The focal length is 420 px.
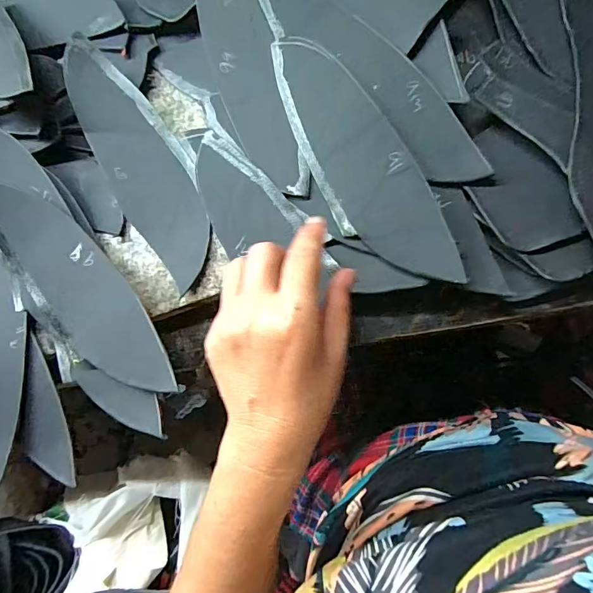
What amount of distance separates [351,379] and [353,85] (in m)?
0.332

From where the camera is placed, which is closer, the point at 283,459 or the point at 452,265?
the point at 283,459

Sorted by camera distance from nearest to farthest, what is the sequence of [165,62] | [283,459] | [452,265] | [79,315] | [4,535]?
[283,459] → [452,265] → [79,315] → [165,62] → [4,535]

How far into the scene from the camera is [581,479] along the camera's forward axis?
0.976 ft

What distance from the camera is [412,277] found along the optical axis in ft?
0.989

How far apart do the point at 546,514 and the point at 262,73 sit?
36.7cm

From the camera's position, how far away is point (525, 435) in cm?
34.5

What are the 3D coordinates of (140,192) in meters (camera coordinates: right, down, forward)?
(-0.131, -0.087, 0.350)

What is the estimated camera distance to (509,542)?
0.232 meters

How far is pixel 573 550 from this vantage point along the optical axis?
210 millimetres

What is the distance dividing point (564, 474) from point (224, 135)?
1.197ft

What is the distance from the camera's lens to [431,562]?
0.245m

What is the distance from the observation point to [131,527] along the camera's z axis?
516mm

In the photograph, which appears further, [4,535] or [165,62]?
[4,535]

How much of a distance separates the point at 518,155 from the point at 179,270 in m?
0.270

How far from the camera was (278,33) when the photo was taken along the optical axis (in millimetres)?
331

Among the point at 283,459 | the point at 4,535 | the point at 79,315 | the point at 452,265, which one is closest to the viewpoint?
the point at 283,459

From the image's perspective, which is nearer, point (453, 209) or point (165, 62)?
point (453, 209)

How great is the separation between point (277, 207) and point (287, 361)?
0.479ft

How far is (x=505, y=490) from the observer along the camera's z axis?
302 mm

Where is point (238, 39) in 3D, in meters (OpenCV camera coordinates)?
(-0.048, -0.210, 0.341)

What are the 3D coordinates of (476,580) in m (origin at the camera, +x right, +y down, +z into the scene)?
(0.096, 0.151, 0.221)

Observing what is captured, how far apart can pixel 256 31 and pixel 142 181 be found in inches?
6.00
